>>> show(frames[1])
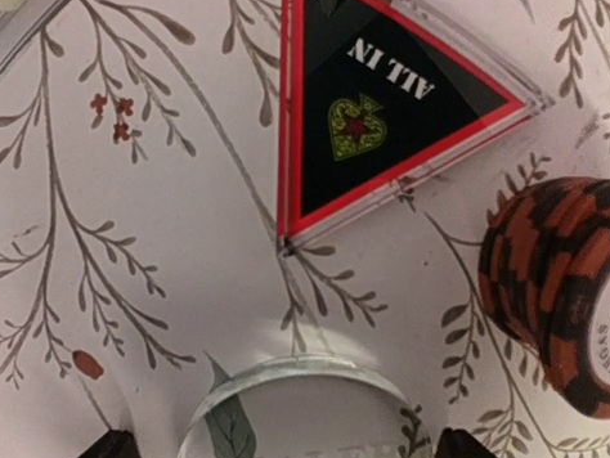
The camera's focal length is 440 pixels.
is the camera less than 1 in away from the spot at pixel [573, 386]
no
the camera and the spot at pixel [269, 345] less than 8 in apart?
yes
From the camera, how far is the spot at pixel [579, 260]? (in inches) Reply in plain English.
Somewhere near 2.5 in.
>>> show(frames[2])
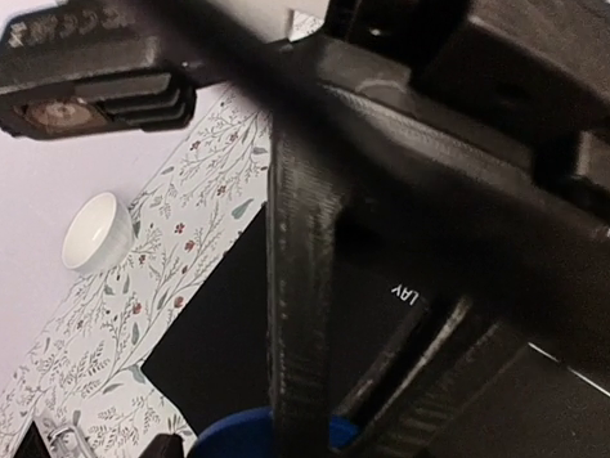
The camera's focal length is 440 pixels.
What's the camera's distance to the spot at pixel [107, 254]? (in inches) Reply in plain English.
Around 20.9 in.
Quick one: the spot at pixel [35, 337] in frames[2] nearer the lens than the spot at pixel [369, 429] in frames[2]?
no
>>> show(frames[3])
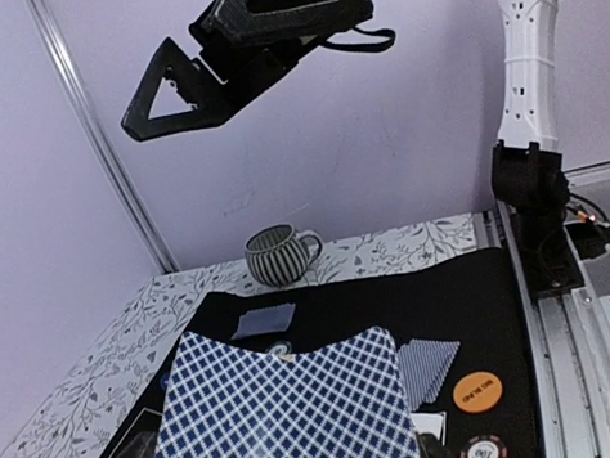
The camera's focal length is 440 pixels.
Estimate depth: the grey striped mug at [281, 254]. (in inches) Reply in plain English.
That's 27.1 in.
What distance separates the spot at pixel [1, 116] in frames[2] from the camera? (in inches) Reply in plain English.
About 3.3 in from the camera.
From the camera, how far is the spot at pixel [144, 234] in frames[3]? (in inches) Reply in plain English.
Its depth is about 38.0 in.
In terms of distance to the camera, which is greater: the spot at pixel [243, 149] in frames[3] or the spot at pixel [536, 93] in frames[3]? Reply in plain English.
The spot at pixel [243, 149] in frames[3], I'd say.
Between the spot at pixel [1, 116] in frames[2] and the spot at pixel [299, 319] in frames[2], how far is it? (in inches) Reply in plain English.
It's about 3.3 in.
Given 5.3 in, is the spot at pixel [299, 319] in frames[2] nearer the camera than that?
yes
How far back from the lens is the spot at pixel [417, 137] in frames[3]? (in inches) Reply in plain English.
Looks like 28.3 in.
